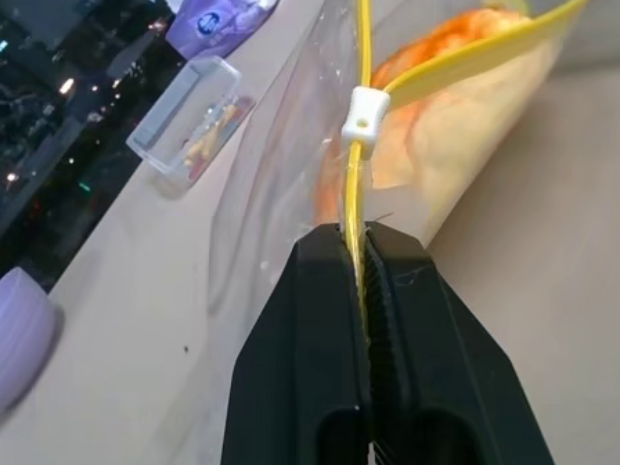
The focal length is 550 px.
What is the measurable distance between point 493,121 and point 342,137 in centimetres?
5.9

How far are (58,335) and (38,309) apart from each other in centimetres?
5.8

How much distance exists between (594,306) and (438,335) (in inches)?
3.42

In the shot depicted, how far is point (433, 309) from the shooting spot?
0.232ft

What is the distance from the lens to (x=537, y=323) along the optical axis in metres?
0.14

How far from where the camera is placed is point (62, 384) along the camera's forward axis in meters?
0.38

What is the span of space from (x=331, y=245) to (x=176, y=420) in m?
0.19

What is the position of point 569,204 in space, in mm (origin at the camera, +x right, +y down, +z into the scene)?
(74, -8, 157)

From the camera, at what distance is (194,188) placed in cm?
44.4

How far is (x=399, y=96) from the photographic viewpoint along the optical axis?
0.12 meters

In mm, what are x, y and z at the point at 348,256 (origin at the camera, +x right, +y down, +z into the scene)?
(6, 4, 82)

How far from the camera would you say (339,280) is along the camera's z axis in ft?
0.25

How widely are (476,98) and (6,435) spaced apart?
425 mm

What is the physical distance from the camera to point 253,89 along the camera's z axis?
47.1 centimetres

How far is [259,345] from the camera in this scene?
69mm

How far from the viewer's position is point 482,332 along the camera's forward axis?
2.75 inches

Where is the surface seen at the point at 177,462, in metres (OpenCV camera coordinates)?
(-0.054, 0.094, 0.227)
